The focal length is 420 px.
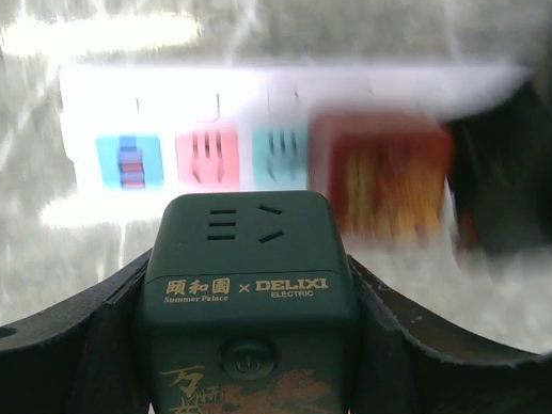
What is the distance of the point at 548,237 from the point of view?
142 millimetres

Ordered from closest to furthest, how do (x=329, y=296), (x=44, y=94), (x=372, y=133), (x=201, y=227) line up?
(x=329, y=296), (x=201, y=227), (x=372, y=133), (x=44, y=94)

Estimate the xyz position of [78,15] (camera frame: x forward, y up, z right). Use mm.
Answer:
(226, 104, -108)

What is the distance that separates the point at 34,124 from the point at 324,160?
0.571 ft

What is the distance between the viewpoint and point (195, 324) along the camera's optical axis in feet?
0.311

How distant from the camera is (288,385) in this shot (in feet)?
0.342

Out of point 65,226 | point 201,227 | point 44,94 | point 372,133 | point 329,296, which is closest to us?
point 329,296

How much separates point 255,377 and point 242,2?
0.667ft

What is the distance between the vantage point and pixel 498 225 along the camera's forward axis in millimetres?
151

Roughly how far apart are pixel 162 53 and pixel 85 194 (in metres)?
0.096

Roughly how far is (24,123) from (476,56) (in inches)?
10.82

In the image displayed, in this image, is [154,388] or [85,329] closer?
[85,329]

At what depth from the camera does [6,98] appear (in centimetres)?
23.7

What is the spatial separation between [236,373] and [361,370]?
3.3cm

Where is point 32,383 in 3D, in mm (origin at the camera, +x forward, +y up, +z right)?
(63, -27, -37)

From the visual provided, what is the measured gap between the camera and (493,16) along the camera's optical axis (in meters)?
0.249

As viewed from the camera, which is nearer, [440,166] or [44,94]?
[440,166]

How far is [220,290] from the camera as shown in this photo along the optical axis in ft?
0.333

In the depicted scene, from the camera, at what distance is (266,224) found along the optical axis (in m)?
0.128

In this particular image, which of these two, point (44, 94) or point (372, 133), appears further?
point (44, 94)

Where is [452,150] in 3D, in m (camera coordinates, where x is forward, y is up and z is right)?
(0.179, 0.024, 0.075)

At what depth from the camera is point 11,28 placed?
0.224m

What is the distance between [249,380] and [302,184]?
0.150 metres
